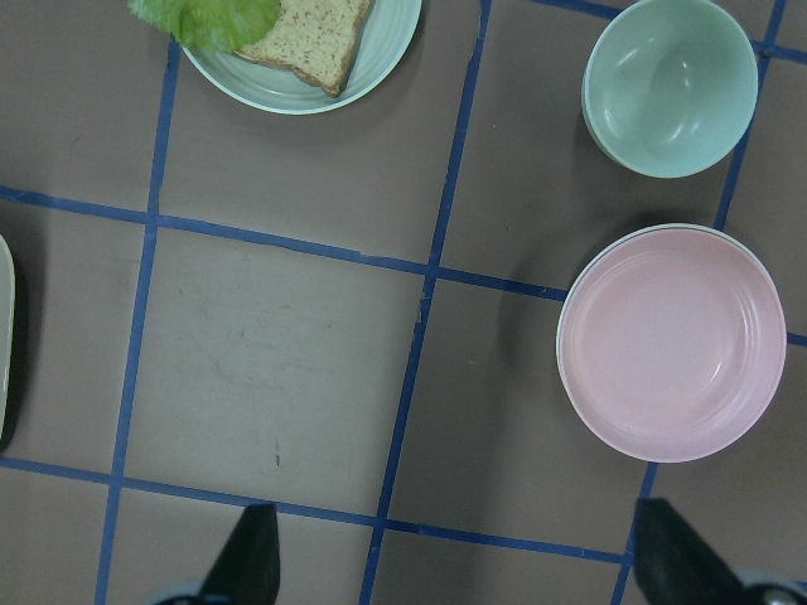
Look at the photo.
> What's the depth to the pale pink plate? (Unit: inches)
20.7
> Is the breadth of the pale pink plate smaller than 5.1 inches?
No.
